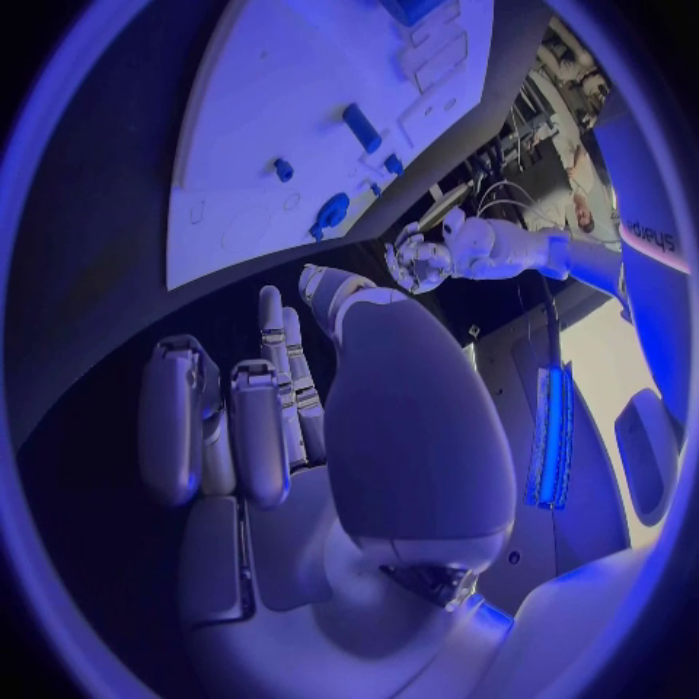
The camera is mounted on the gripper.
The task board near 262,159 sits 13 cm from the camera.
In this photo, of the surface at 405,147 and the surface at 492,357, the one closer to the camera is the surface at 405,147.
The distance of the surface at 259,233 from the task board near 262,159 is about 10 cm.
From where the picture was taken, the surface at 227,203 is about 14 cm away.
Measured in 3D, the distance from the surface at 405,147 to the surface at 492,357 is 309 cm.
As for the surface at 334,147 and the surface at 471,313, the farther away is the surface at 471,313.
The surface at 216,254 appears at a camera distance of 19 cm.
